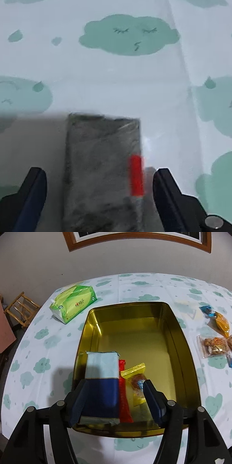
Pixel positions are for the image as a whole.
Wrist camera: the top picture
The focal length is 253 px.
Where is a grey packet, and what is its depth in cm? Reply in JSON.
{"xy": [103, 180], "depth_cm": 10.5}
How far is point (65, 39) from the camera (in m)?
0.18
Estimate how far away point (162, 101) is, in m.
0.15
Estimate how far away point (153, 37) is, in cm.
17.8
